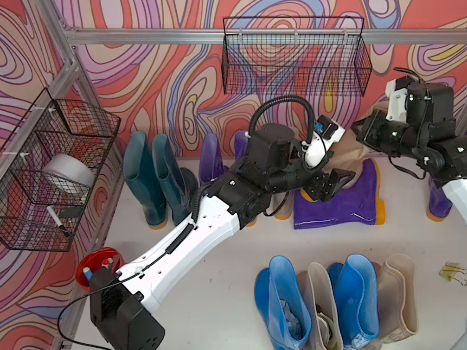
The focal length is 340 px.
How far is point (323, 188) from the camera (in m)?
0.637
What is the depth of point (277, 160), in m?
0.550
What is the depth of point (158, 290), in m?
0.448
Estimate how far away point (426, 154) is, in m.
0.513
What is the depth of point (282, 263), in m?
0.687
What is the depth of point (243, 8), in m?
0.883
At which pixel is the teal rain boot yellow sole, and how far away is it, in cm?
(143, 181), 83.4 cm
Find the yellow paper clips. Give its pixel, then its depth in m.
(446, 272), 0.935 m
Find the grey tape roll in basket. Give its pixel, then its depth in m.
(63, 170), 0.745 m
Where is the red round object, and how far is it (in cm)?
(93, 260), 82.3 cm
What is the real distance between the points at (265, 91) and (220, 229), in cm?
68.3
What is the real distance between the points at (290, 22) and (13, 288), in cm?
93.3
